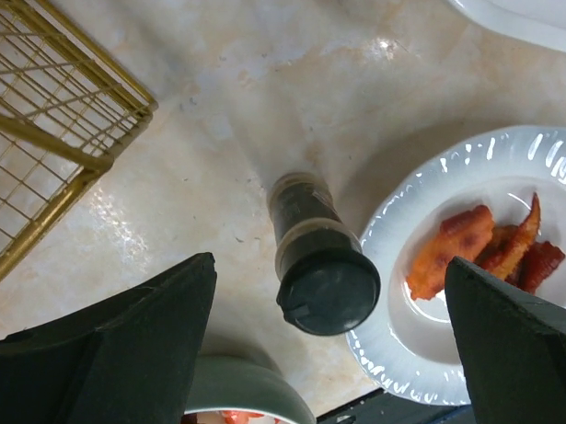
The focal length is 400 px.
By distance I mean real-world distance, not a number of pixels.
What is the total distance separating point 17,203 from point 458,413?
0.372 meters

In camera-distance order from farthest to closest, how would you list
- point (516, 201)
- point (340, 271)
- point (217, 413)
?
point (217, 413), point (516, 201), point (340, 271)

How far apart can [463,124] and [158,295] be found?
21.4cm

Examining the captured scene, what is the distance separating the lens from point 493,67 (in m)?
0.229

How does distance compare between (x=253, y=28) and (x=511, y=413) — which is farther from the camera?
(x=253, y=28)

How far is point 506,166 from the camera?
0.216 m

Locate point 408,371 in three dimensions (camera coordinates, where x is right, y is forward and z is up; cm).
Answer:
(8.8, 27.0, -11.2)

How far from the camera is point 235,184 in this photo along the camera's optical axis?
0.244 metres

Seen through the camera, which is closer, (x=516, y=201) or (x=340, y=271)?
(x=340, y=271)

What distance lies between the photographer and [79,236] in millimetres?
247

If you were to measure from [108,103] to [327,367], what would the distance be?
237 mm

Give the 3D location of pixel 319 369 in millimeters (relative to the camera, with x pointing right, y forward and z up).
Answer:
(29, 309, -123)

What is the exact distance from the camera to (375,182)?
0.252 meters

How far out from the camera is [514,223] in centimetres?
25.7

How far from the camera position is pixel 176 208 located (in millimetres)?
246

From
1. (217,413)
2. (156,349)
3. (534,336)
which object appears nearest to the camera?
(534,336)

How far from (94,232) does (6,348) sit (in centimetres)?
18.8

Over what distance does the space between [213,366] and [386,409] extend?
0.172 metres

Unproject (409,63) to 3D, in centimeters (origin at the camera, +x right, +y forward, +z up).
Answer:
(7.3, 22.4, 8.6)

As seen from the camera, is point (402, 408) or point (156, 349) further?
point (402, 408)

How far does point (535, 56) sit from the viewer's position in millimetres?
228

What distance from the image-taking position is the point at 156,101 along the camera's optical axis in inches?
8.72

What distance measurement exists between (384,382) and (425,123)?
0.176 m
